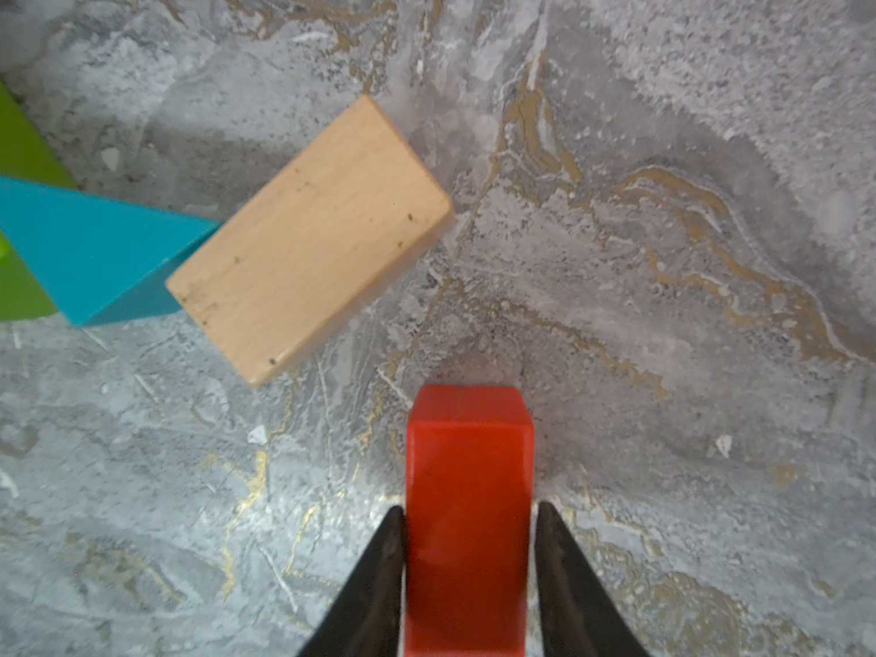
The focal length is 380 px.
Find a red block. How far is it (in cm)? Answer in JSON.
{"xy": [471, 429], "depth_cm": 8.1}
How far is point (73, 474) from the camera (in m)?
0.119
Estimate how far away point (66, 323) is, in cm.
11.5
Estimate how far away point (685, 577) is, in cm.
12.3
